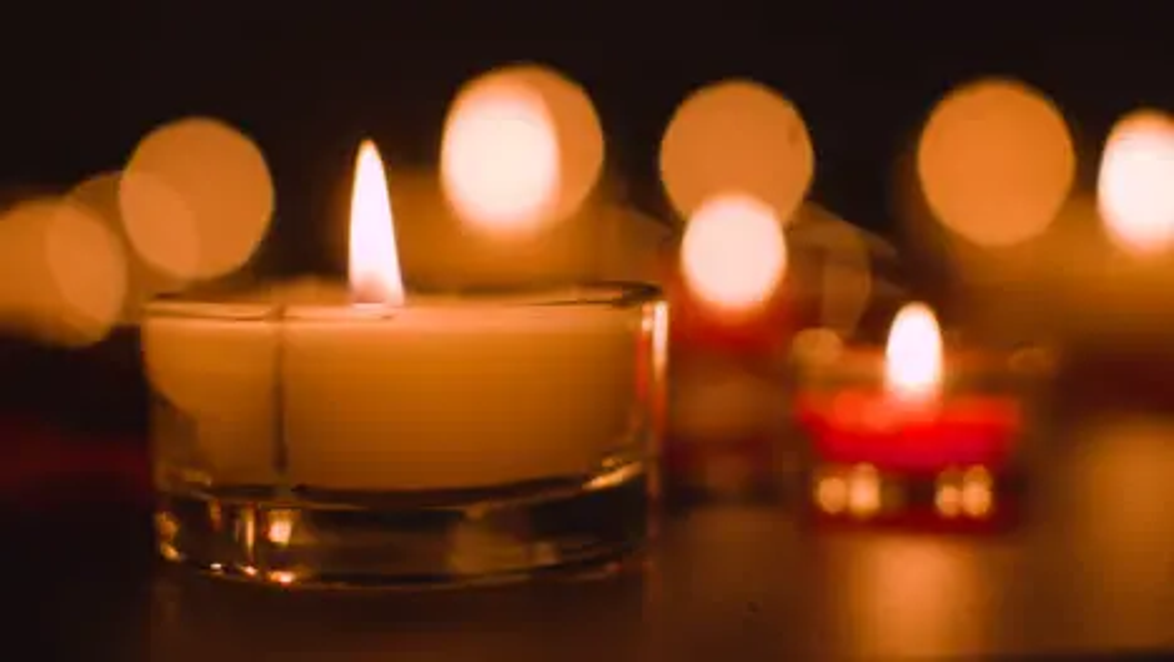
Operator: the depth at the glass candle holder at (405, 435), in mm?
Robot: 233 millimetres.
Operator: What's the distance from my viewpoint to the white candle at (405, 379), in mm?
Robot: 234 millimetres.
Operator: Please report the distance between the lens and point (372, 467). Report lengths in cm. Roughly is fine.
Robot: 23 centimetres.
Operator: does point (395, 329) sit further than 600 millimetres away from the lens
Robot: No.
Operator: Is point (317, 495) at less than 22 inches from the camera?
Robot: Yes.
